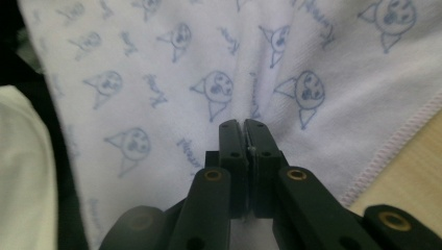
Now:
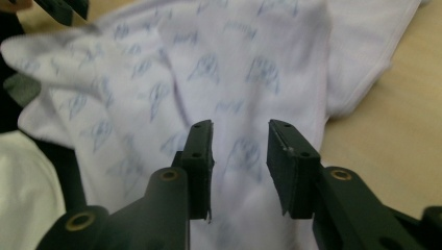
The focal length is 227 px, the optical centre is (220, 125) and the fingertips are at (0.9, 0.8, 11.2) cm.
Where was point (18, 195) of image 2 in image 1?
[3, 157]
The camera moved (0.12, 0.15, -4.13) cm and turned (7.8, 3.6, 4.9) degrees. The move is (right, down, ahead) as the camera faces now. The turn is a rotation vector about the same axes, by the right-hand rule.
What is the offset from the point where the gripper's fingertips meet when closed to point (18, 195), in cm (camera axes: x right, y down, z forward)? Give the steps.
In image 1: (3, 157)
Lens distortion: small
Corrected for the turn = (3, 157) rotated by (-7.8, -3.6, -4.9) degrees = (-30, 214)
Parallax in x = -30 - 18 = -48 px
Pixels from centre = -30 - 220 = -250 px
Depth = (focal length × move right - pixels from centre × move ahead) / parallax = (227 × 0.12 - (-250) × (-4.13)) / (-48) = (27.24 - 1032.5) / (-48) = -1005.26 / (-48) = 20.9 cm
Right of the camera ≈ -18.8 cm
Down from the camera ≈ 6.5 cm
Offset = (right, down, depth) - fingertips = (-18.8, 6.5, 20.9) - (0.9, 0.8, 11.2) = (-19.7, 5.7, 9.7) cm
If I closed now, would that point be between the fingertips? no
